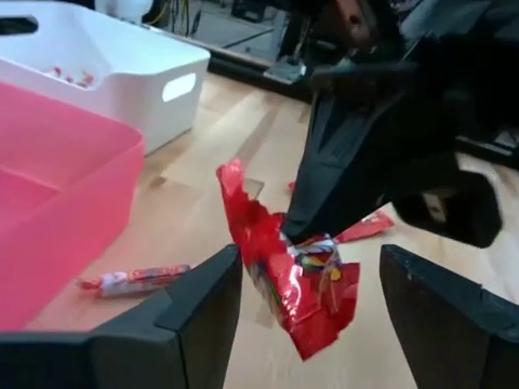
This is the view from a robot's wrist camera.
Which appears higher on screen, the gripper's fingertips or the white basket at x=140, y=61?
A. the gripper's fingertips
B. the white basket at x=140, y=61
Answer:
B. the white basket at x=140, y=61
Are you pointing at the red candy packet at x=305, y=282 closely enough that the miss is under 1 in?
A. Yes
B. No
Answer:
A. Yes
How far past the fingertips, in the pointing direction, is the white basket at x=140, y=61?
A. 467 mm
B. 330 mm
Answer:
B. 330 mm
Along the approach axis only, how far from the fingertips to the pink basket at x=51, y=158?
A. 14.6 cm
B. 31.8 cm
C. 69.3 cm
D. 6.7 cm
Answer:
A. 14.6 cm
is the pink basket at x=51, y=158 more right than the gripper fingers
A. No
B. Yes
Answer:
A. No
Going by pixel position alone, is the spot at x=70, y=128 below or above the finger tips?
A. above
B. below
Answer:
A. above
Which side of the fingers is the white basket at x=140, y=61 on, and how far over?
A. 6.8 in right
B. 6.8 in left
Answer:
B. 6.8 in left
